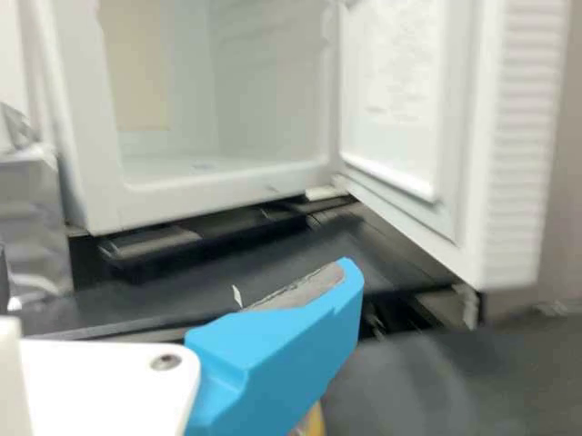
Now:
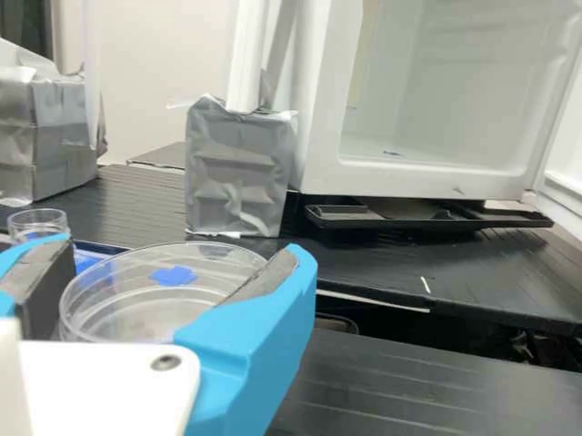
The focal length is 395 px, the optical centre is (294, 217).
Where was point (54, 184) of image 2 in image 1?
out of view
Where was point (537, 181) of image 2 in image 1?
[340, 164]
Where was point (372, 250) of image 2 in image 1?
[190, 273]
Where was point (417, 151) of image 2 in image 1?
[234, 158]
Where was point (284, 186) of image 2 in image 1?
[61, 232]
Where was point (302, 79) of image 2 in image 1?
[55, 107]
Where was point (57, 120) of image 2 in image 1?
out of view
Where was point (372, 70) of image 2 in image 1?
[173, 85]
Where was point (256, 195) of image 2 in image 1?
[29, 250]
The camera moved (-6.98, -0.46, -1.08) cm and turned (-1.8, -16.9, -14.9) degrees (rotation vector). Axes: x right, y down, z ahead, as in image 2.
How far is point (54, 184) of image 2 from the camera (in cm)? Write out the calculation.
In image 1: out of view, so can't triangulate
Depth by eye: about 41.8 cm
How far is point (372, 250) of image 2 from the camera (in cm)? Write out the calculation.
In image 1: (190, 273)
Lens distortion: small
Without the rotation = (190, 273) rotated by (1.8, 16.9, 14.9) degrees = (299, 246)
Disparity in x = 299 - 372 = -73 px
Pixels from centre = 299 - 294 = 5 px
Depth = (focal length * move right - pixels from centre * move ahead) / disparity = (395 * (-6.98) - 5 * (-1.08)) / (-73) = (-2757.1 - (-5.4)) / (-73) = -2751.7 / (-73) = 37.7 cm
